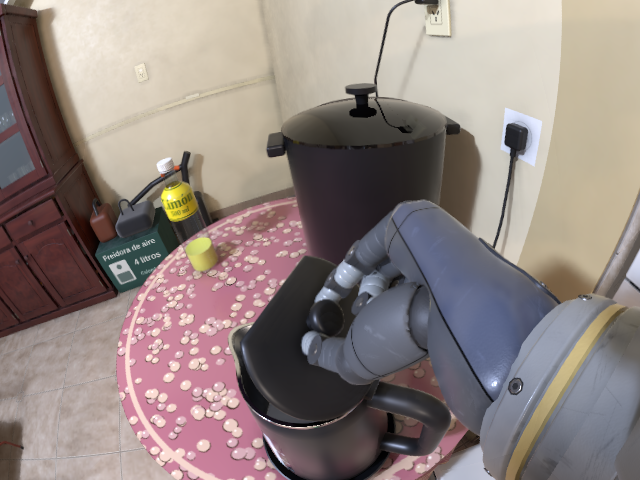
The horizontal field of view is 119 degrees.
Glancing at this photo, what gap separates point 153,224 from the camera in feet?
5.457

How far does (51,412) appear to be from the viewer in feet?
3.261

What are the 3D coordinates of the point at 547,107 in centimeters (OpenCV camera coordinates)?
(33.8, -19.7, 34.0)

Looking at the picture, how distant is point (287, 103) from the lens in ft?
5.759

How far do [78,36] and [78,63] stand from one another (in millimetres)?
180

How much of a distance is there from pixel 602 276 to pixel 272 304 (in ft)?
1.607

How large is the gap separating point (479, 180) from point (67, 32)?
227.1cm

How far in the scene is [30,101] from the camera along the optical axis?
1.012m

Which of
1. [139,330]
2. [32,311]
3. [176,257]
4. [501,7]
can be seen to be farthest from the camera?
[32,311]

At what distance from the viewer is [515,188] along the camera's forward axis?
1.521 ft

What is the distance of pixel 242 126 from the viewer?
194.7 centimetres

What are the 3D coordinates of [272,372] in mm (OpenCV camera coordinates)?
(-28, 77, 167)

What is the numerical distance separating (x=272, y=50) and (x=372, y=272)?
194.8 cm

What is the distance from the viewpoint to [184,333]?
0.540 metres

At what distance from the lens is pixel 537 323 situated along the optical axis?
0.062m

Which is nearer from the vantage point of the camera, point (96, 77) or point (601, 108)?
point (601, 108)

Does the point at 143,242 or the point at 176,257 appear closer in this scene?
the point at 176,257

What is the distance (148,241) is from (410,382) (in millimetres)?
1652

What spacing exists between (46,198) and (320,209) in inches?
65.64

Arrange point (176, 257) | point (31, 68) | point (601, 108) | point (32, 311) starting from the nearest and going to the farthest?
point (601, 108) < point (176, 257) < point (31, 68) < point (32, 311)

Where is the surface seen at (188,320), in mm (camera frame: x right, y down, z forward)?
(-264, 162, 566)

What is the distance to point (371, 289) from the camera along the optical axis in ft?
0.555

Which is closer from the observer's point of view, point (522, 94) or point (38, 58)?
point (522, 94)
